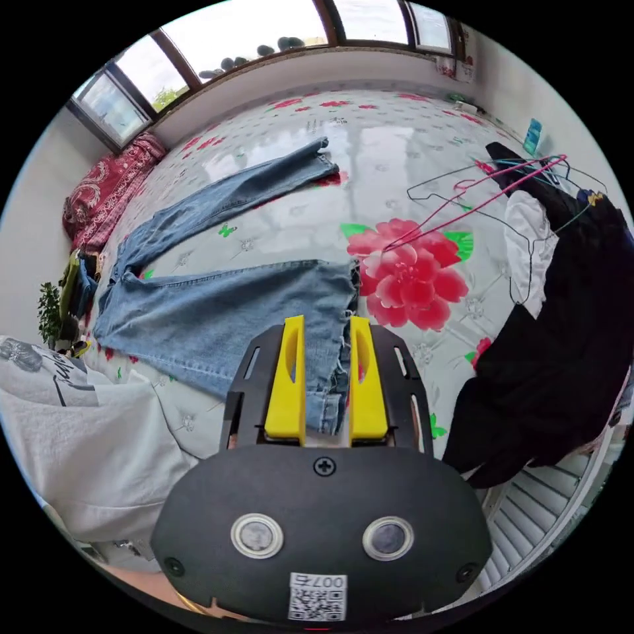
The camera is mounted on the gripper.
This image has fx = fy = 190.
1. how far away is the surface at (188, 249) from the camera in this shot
13.9 inches
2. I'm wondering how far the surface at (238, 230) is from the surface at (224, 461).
15.4 inches
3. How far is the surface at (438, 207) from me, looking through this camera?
10.1 inches
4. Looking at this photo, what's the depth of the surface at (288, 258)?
11.2 inches
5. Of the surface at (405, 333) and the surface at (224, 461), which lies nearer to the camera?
The surface at (224, 461)
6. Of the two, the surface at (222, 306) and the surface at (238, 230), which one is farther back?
The surface at (238, 230)
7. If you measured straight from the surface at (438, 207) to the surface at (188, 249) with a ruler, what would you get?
21.0 inches
